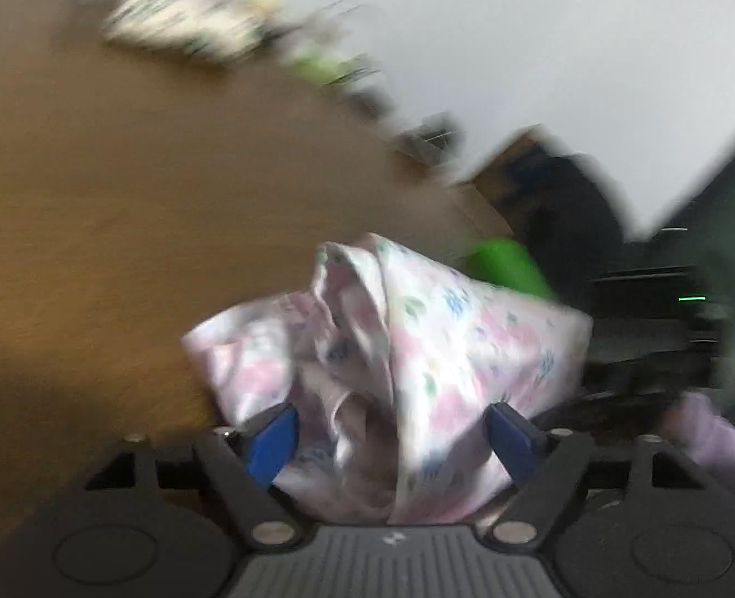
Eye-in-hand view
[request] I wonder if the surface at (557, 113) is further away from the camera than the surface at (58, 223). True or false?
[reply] true
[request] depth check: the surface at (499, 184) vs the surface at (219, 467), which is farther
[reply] Probably the surface at (499, 184).
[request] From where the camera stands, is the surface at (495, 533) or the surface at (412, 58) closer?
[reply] The surface at (495, 533) is nearer the lens.
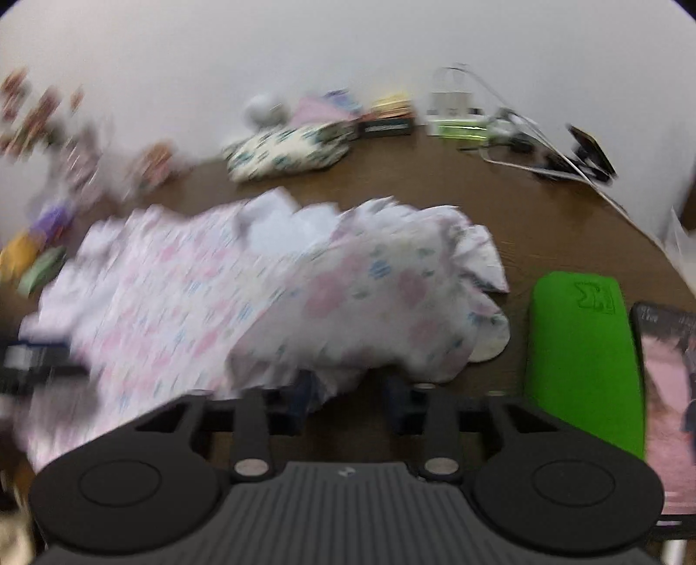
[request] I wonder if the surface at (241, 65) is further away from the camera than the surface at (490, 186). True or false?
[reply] true
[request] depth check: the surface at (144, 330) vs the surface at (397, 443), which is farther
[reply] Probably the surface at (144, 330).
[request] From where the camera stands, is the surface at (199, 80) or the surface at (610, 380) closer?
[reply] The surface at (610, 380) is nearer the lens.
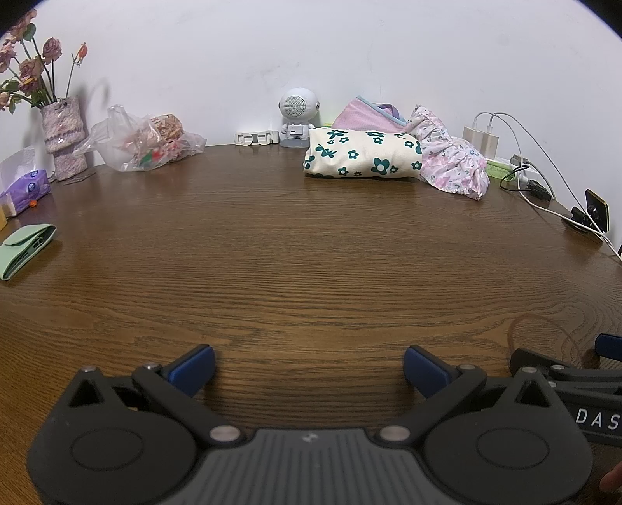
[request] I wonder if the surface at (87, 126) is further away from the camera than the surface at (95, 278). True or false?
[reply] true
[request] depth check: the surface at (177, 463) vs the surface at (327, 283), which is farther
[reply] Probably the surface at (327, 283).
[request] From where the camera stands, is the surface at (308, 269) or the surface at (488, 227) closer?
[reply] The surface at (308, 269) is nearer the lens.
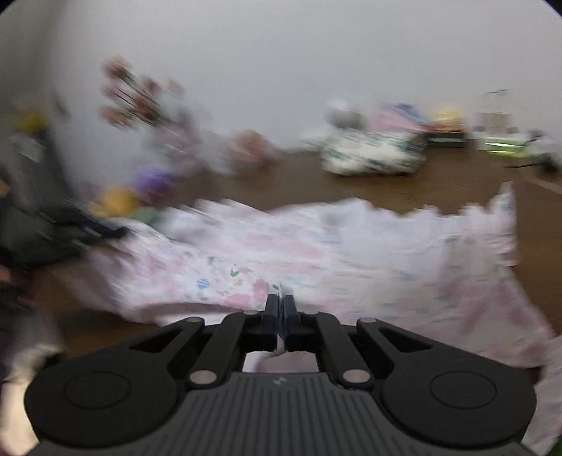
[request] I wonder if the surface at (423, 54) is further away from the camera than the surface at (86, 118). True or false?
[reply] false
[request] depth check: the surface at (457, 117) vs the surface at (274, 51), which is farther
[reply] Probably the surface at (274, 51).
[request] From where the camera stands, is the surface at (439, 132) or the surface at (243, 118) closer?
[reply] The surface at (439, 132) is nearer the lens.
